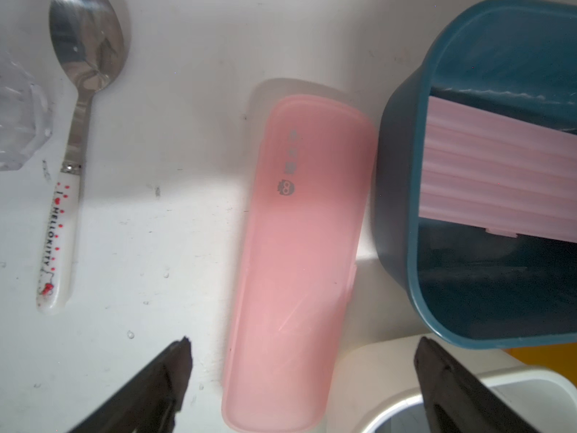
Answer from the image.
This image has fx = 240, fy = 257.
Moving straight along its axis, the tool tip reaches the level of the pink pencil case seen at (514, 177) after 0.102 metres.
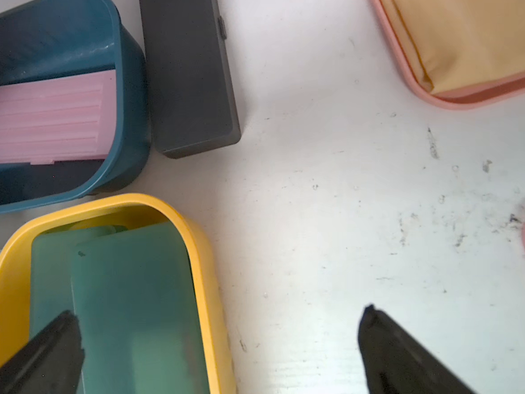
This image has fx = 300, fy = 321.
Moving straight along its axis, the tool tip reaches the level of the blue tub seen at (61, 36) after 0.250 metres.
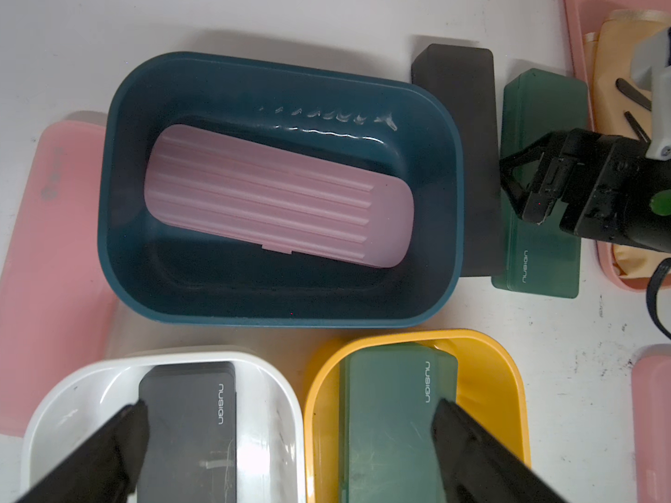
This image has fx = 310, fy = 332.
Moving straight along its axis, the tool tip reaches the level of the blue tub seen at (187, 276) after 0.153 metres.
